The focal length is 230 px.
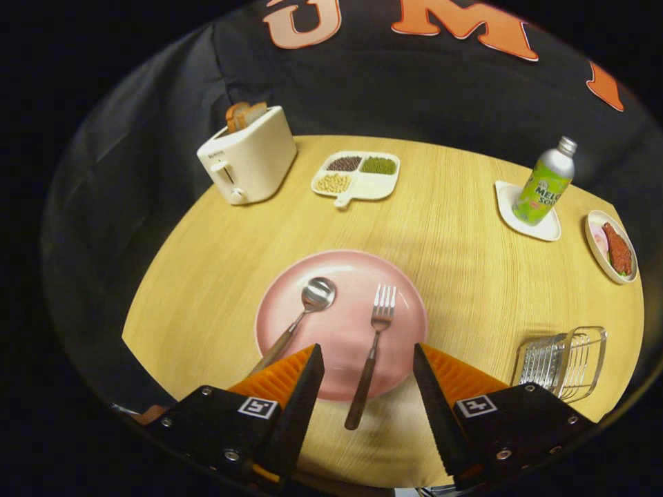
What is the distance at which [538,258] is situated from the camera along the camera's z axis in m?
0.244

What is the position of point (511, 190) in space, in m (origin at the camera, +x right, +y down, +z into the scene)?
(0.349, -0.140, 0.331)

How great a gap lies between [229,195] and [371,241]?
0.307m

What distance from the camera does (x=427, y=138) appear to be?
1.749ft

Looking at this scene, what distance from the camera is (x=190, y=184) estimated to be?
2.747 feet

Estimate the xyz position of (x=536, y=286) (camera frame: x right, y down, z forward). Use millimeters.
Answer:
(292, 62, 222)

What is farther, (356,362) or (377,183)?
(377,183)

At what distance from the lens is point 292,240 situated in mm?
374

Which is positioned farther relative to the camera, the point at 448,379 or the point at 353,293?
the point at 353,293

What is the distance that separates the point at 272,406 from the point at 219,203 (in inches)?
21.28

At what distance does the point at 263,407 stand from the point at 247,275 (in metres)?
0.310

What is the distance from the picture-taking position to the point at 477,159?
41.8cm

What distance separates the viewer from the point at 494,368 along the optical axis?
18.3 centimetres

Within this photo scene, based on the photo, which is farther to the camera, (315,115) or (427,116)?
(315,115)

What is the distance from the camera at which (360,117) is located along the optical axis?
1.904 ft

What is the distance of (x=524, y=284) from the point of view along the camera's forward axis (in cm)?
23.1

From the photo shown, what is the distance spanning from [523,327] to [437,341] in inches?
5.00
